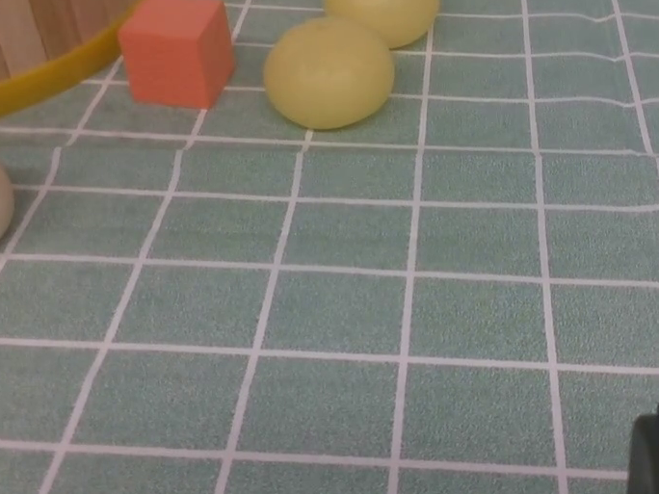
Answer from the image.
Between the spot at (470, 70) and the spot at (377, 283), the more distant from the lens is the spot at (470, 70).
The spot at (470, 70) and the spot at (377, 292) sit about 15.4 cm from each other.
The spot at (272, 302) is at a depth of 31.2 cm.
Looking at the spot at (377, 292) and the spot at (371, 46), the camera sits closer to the spot at (377, 292).
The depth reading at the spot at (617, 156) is 35.7 cm.
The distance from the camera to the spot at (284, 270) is 32.4 cm.
